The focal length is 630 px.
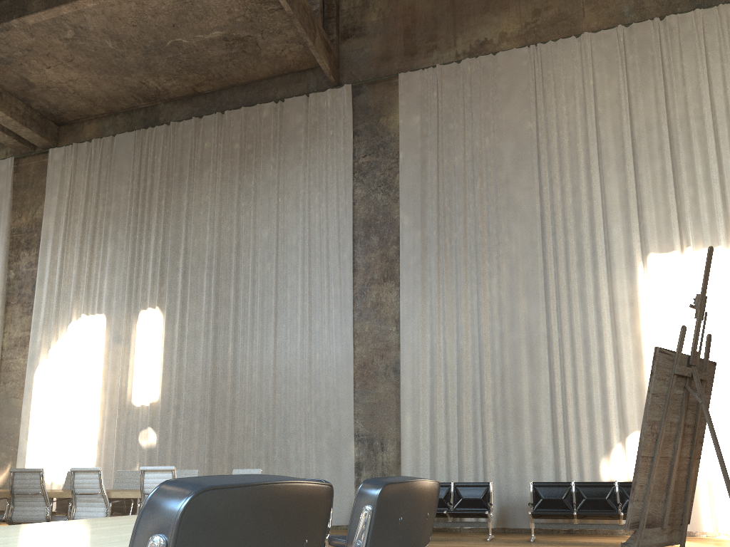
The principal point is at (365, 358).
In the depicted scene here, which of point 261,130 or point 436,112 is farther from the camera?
point 261,130

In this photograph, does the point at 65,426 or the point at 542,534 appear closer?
the point at 542,534

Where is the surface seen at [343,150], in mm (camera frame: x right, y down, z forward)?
(-415, -4094, 12349)

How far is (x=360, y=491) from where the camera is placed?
6.50 feet

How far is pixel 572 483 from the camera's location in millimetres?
9222

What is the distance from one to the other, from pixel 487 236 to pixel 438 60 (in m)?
3.88

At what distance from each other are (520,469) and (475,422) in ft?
3.41

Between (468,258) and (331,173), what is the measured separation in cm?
332

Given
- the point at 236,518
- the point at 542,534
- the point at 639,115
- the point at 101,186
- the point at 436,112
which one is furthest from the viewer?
the point at 101,186

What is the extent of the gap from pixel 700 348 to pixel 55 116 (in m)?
15.7

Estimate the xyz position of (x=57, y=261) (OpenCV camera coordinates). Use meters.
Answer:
(-7.04, -2.21, 14.34)

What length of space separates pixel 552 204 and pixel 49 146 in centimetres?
1191

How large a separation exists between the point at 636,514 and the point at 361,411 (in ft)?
27.4

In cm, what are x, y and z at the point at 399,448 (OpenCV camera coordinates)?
(61, 160, 1110)

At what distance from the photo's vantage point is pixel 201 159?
13.4m

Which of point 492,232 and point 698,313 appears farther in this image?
point 492,232

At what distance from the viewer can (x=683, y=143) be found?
10344 millimetres

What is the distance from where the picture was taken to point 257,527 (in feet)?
3.62

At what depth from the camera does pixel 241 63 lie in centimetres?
1296

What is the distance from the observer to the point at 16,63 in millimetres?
12947

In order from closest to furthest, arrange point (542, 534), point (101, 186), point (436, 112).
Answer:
1. point (542, 534)
2. point (436, 112)
3. point (101, 186)

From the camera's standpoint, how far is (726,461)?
9.30 m

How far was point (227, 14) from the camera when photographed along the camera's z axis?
11.6 metres
